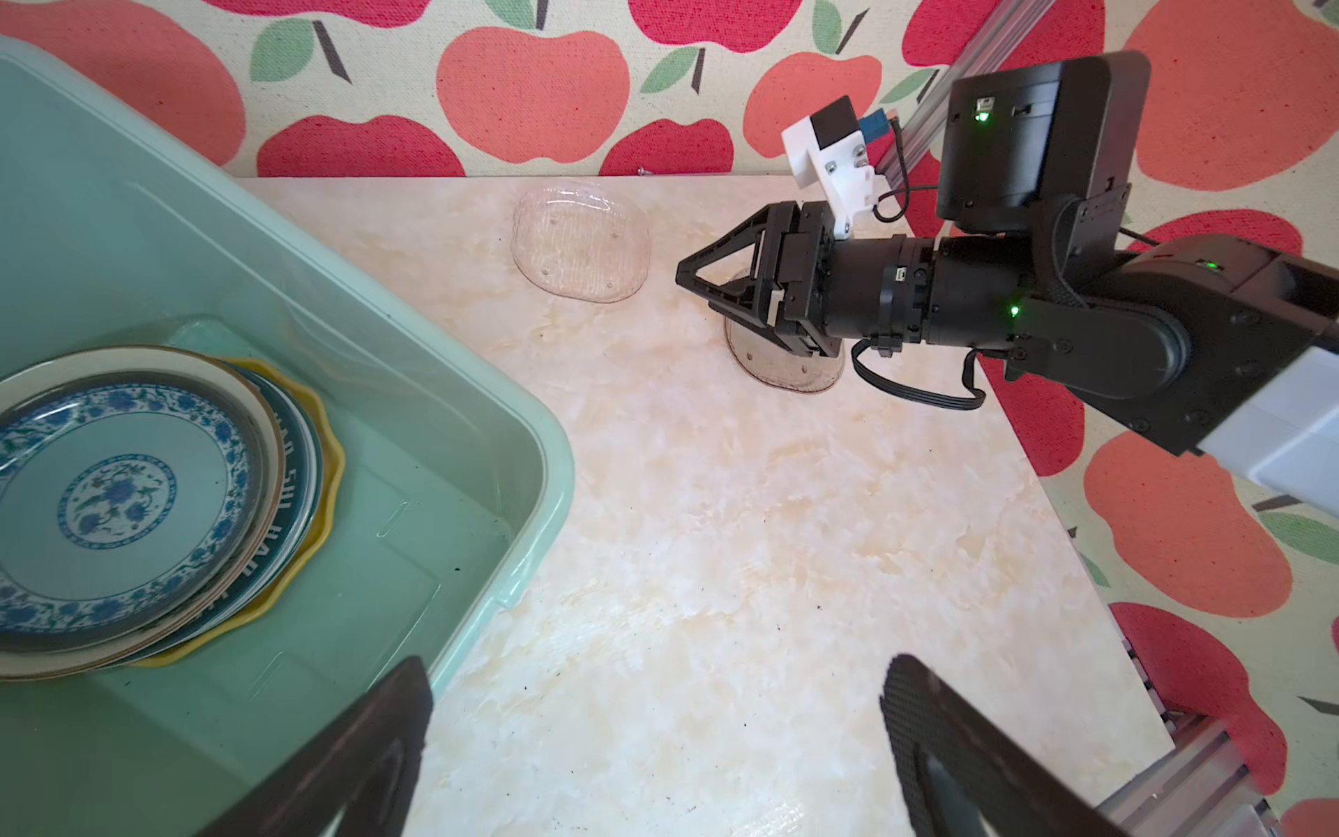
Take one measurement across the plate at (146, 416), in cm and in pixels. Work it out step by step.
True size: about 17.1 cm
Edges: (141, 347), (141, 646)
Size in pixels = 646 - 347 = 299 px
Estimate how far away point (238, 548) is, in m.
0.282
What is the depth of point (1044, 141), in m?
0.201
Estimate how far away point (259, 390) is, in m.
0.324
